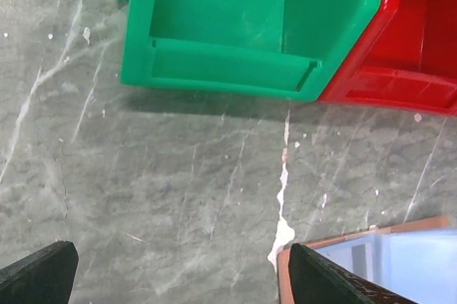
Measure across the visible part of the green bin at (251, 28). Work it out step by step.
Real size: about 12.0 cm
Edge pixels: (127, 31), (362, 31)
Size in the image = 362 - 127 = 235 px
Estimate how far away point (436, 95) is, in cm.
25.9
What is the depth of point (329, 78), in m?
0.226
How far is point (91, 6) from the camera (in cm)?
22.2
